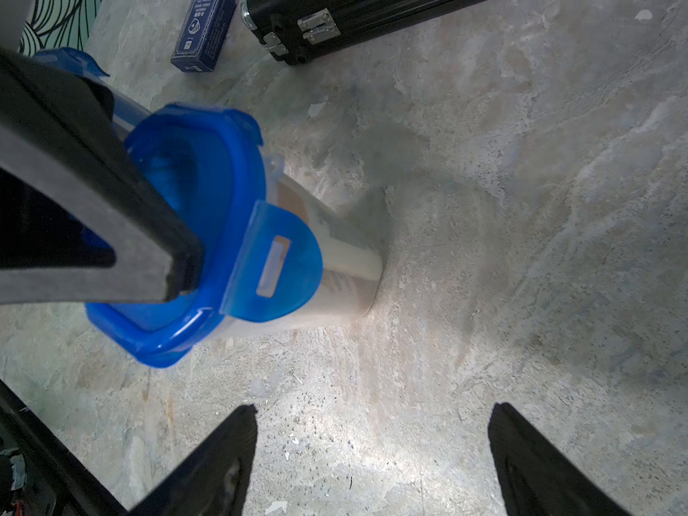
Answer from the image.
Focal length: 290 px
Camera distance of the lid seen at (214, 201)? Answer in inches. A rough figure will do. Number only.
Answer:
4
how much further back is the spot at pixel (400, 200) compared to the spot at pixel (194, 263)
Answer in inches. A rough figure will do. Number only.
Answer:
6
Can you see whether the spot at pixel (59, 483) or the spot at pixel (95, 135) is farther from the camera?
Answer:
spot at pixel (59, 483)
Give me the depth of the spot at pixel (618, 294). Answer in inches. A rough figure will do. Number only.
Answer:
6
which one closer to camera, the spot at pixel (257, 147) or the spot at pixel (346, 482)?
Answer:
spot at pixel (257, 147)
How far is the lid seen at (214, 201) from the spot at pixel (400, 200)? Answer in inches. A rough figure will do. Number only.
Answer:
6
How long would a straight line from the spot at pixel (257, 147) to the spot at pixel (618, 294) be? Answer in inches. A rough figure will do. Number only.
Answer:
8
